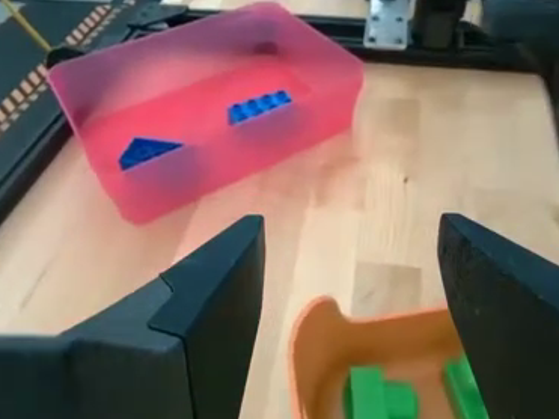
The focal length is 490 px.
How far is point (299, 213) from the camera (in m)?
0.41
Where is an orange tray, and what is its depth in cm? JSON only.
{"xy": [409, 342], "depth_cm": 29.9}
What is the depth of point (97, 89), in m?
0.49
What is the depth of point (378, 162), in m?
0.45
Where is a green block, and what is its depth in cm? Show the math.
Location: (378, 400)
Edges: (344, 395), (415, 395)
Apparent size = 415 − 344 = 71 px
Physical size ≈ 4.0 cm
Distance from the camera = focal length × physical size / apparent size = 490 × 4.0 / 71 = 27.6 cm
